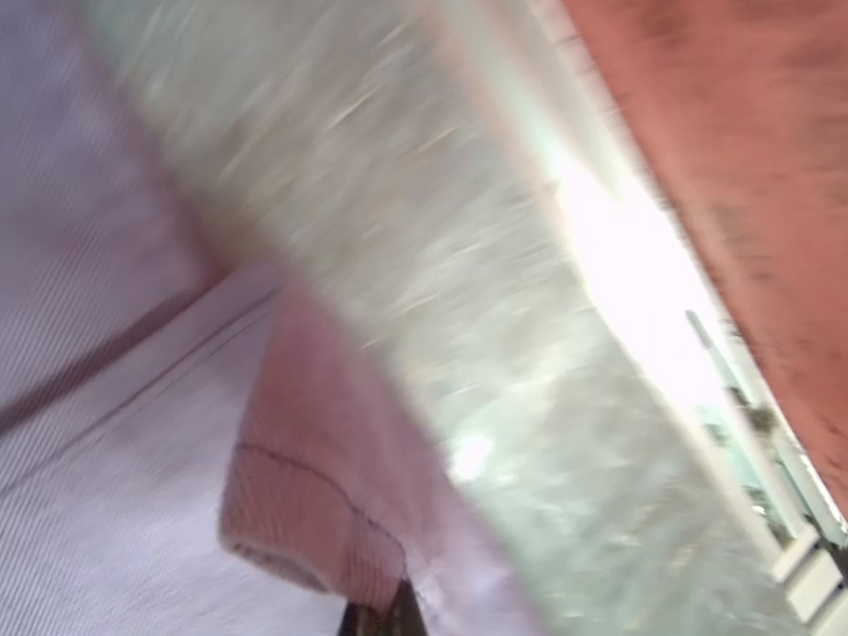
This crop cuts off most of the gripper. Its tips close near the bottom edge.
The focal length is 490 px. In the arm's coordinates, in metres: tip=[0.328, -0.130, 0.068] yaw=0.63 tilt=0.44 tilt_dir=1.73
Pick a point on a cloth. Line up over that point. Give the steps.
Cloth: at (14, 416)
Spot straight below the gripper: (329, 500)
Error right in the picture ~ -0.082 m
Error up in the picture ~ 0.030 m
Picture right, in the arm's axes = (cos(yaw), sin(yaw)) = (cos(0.63), sin(0.63)) = (0.808, 0.589)
Picture up, in the arm's axes = (-sin(yaw), cos(yaw)) = (-0.589, 0.808)
Move = error right * picture right + error up * picture up = -0.082 * (0.808, 0.589) + 0.030 * (-0.589, 0.808) = (-0.084, -0.024) m
Target = tip + move = (0.328, -0.130) + (-0.084, -0.024) = (0.244, -0.154) m
Length of the move = sqrt((-0.084)**2 + (-0.024)**2) = 0.087 m
Already lined up (within 0.02 m)? 0.087 >= 0.02, so no
